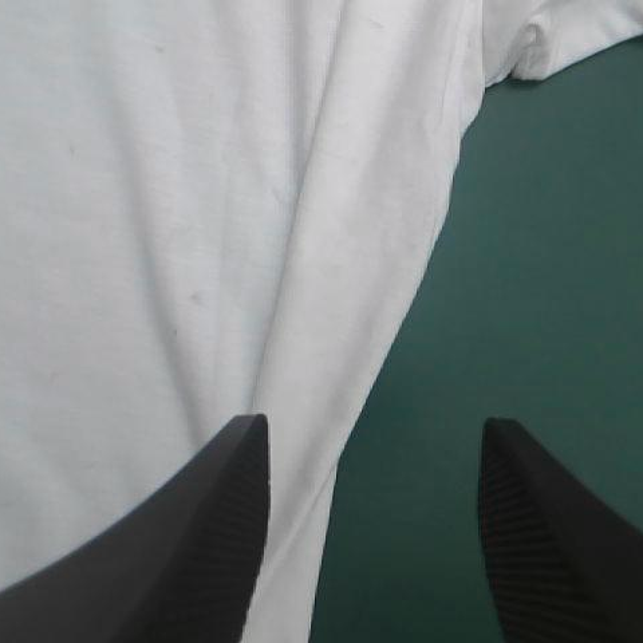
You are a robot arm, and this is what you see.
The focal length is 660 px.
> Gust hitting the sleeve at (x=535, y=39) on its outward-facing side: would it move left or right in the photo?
Left
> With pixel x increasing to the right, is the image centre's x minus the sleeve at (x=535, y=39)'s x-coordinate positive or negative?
Negative
